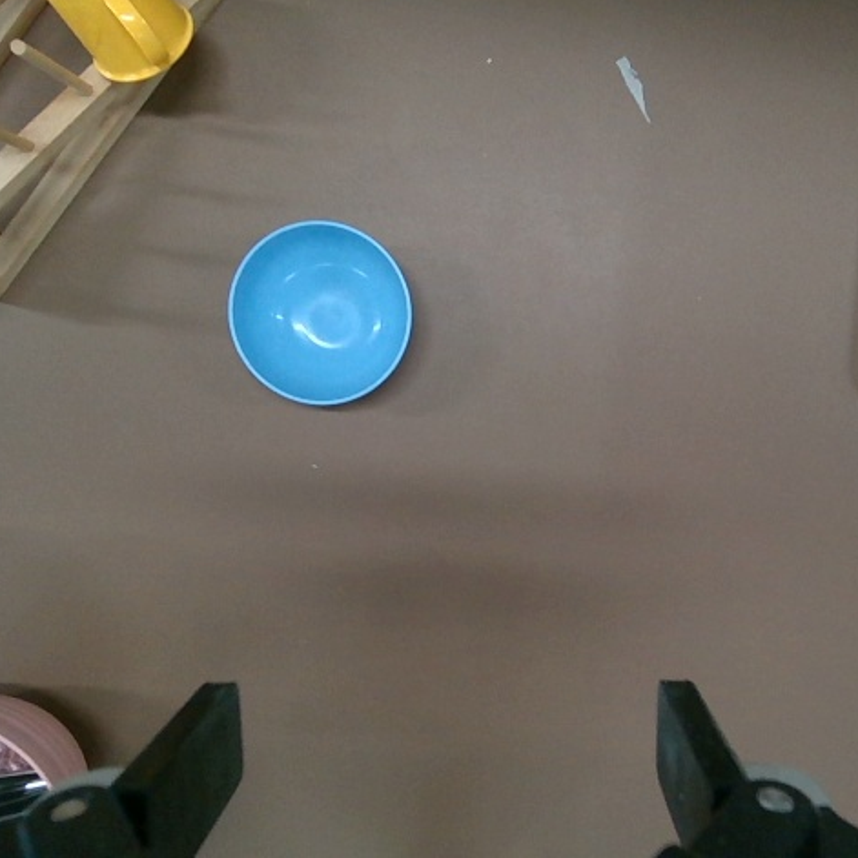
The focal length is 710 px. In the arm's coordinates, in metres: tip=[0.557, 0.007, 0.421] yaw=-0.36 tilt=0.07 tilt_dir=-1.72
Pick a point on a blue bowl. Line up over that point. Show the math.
Blue bowl: at (317, 306)
Where the gripper would land: (476, 425)
Error right in the image: about -0.122 m
Error up in the image: about 0.098 m
Image right, in the arm's axes = (cos(yaw), sin(yaw)) = (cos(-0.36), sin(-0.36)) = (0.936, -0.352)
Image up, in the arm's axes = (-sin(yaw), cos(yaw)) = (0.352, 0.936)
Move = error right * image right + error up * image up = -0.122 * (0.936, -0.352) + 0.098 * (0.352, 0.936) = (-0.080, 0.135) m
Target = tip + move = (0.557, 0.007) + (-0.080, 0.135) = (0.477, 0.142) m
Distance to move = sqrt((-0.080)^2 + 0.135^2) = 0.157 m
Lined up before moving (within 0.02 m)? 0.157 >= 0.02, so no
